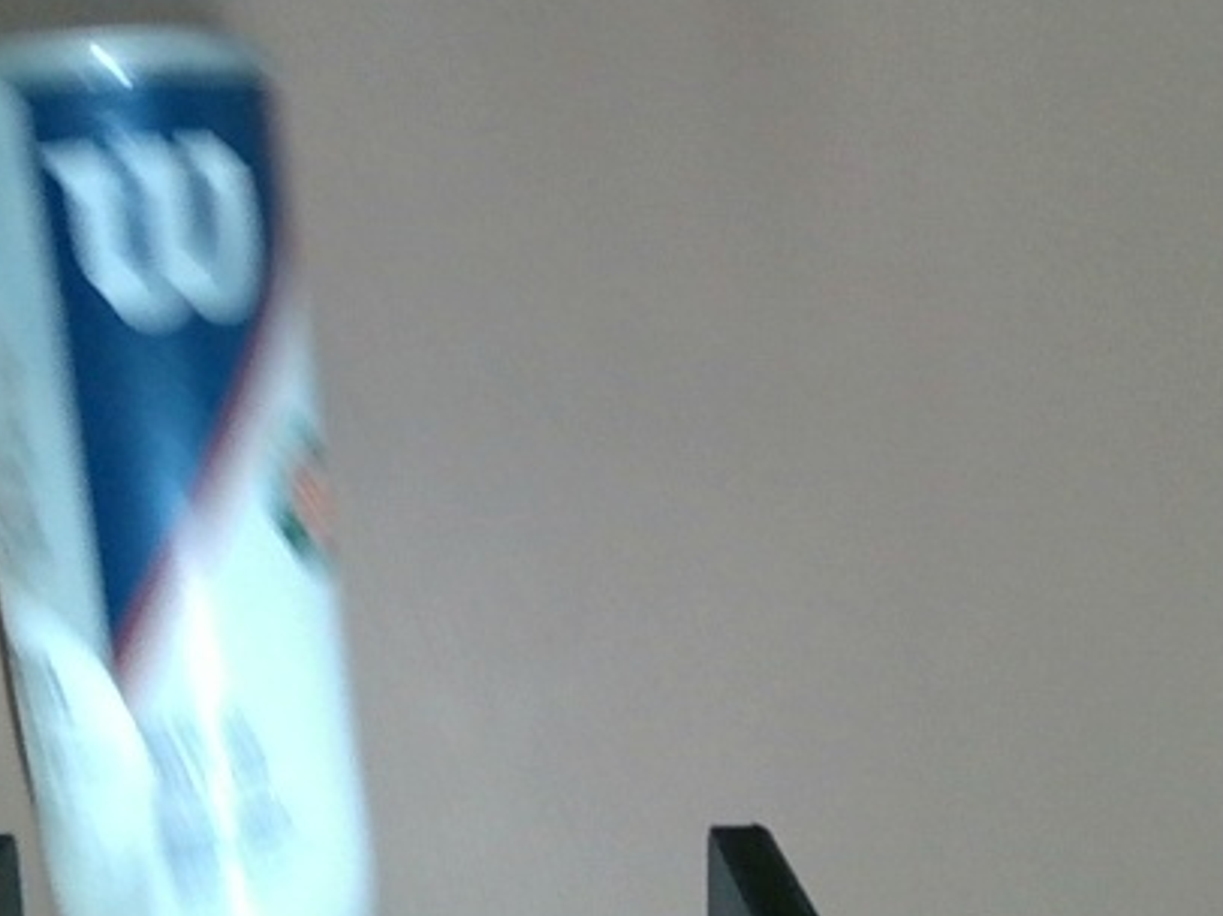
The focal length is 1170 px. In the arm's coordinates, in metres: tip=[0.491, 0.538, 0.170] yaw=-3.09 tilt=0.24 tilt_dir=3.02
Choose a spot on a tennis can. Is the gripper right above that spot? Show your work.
Tennis can: at (152, 540)
Going straight down, the gripper lands at: (284, 623)
Error right in the picture ≈ -0.028 m
Error up in the picture ≈ 0.023 m
Picture right, in the arm's axes = (cos(yaw), sin(yaw)) = (cos(-3.09), sin(-3.09)) = (-0.999, -0.052)
Picture up, in the arm's axes = (-sin(yaw), cos(yaw)) = (0.052, -0.999)
Move = error right · picture right + error up · picture up = -0.028 · (-0.999, -0.052) + 0.023 · (0.052, -0.999) = (0.029, -0.022) m
New position = tip + move = (0.491, 0.538) + (0.029, -0.022) = (0.520, 0.516) m
Length of the move = √(0.029² + (-0.022)²) = 0.036 m
Lined up (within 0.02 m)? 0.036 ≥ 0.02, so no
